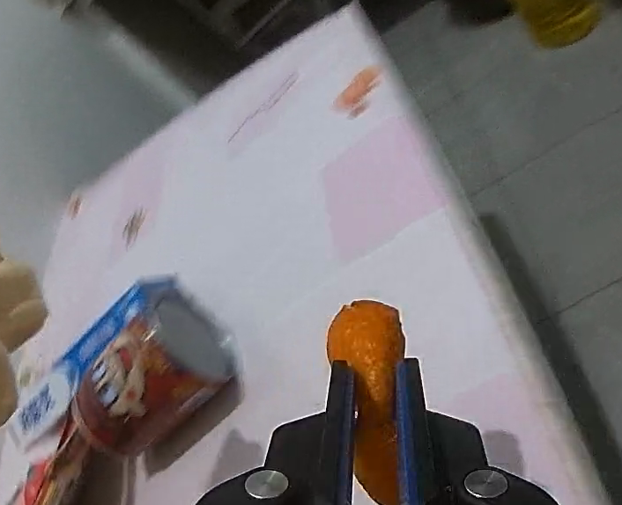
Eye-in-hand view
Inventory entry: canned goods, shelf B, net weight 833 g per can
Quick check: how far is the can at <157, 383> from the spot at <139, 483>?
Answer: 75 millimeters
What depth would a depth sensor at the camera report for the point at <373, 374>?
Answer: 113 millimeters
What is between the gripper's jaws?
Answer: A bumpy orange object
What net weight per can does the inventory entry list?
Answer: 833 g
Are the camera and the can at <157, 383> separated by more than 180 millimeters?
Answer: yes
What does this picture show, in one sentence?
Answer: It shows a gripper grasping an orange object at a white and pink table, with a colourful can and other packaging nearby.
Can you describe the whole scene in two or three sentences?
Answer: A gripper with dark jaws holds a bumpy orange object over a pale tabletop with pink patches and orange and brown marks. On the left are a can with a colourful label, a blue and white package and a beige object at the edge of the view. A grey tiled floor is visible to the right of the table.
